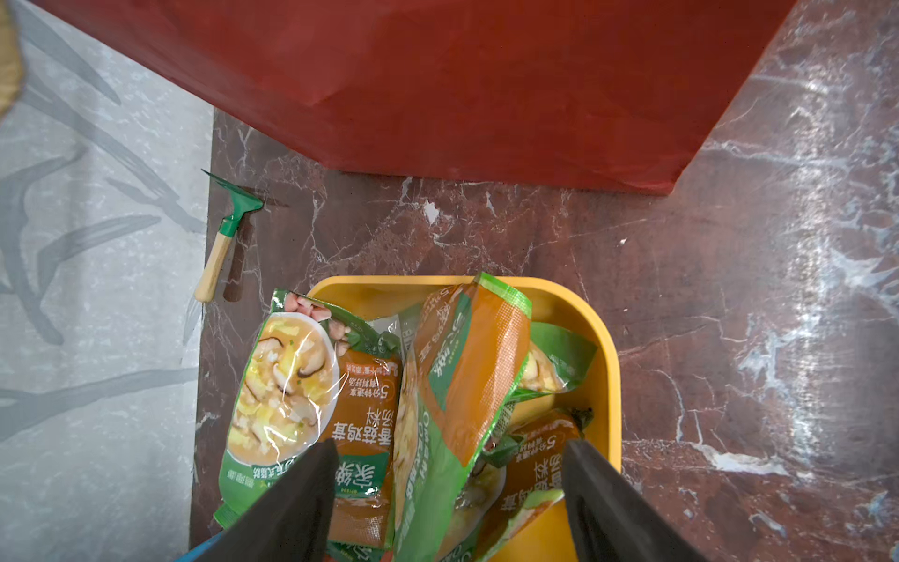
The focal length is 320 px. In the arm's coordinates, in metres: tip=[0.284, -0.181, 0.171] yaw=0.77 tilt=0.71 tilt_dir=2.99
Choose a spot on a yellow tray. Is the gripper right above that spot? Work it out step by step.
Yellow tray: pixel (604, 340)
Where the gripper would land: (478, 429)
Gap right in the picture ≈ 0.041 m
Gap up in the picture ≈ 0.025 m
Picture right, in the arm's axes = (cos(yaw), sin(yaw)) = (cos(0.77), sin(0.77)) = (0.718, 0.696)
Picture up, in the arm's axes = (-sin(yaw), cos(yaw)) = (-0.696, 0.718)
Move = gap right · picture right + gap up · picture up = 0.041 · (0.718, 0.696) + 0.025 · (-0.696, 0.718) = (0.012, 0.046) m
New position = tip + move = (0.284, -0.181) + (0.012, 0.046) = (0.296, -0.135) m
Distance to move = √(0.012² + 0.046²) = 0.048 m
Lined up (within 0.02 m)? 0.048 ≥ 0.02, so no
